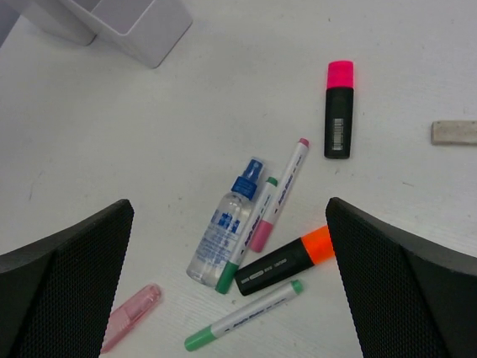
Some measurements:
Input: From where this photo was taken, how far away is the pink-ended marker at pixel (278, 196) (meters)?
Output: 0.323 m
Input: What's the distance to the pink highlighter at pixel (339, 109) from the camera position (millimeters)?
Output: 327 mm
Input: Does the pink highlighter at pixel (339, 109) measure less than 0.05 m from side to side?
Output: yes
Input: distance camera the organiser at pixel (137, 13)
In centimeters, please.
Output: 41.8 cm
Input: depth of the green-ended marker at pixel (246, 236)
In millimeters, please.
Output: 320 mm
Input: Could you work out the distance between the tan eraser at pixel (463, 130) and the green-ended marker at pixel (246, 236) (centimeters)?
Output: 21.5 cm
